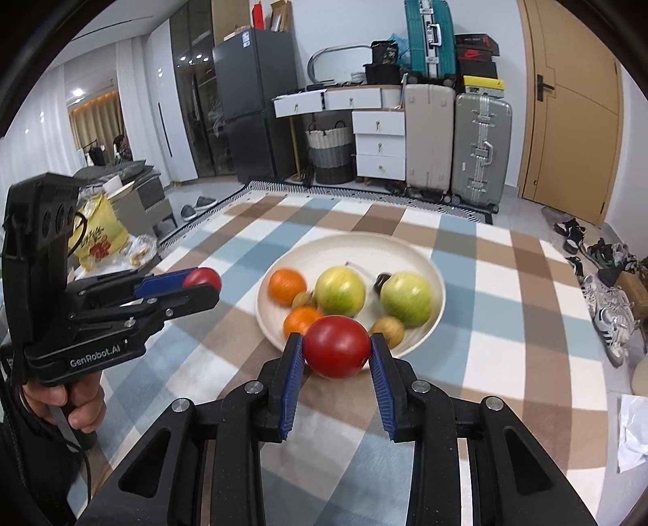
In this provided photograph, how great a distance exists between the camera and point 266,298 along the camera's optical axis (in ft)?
0.870

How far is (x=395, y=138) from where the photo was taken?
1.360m

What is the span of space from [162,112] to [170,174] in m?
0.974

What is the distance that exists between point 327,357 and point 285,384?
0.094 ft

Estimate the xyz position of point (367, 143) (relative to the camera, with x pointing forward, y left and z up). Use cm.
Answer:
(146.8, -20.8, 91.0)

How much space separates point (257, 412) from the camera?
0.235 ft

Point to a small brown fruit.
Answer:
[389, 329]

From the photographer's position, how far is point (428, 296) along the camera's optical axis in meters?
0.212

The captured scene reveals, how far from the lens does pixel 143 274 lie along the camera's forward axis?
158 mm

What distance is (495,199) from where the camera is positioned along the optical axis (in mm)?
1256

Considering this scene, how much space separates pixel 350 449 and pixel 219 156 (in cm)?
282.3

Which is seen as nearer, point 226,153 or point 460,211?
point 460,211

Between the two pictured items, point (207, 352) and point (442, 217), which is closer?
point (207, 352)

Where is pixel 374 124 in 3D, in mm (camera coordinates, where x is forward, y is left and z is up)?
(1346, -241, 995)

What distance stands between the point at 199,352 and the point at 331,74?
2.223 metres

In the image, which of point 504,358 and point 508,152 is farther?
point 508,152

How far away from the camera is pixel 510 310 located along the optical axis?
0.237 m

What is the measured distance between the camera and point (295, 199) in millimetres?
514
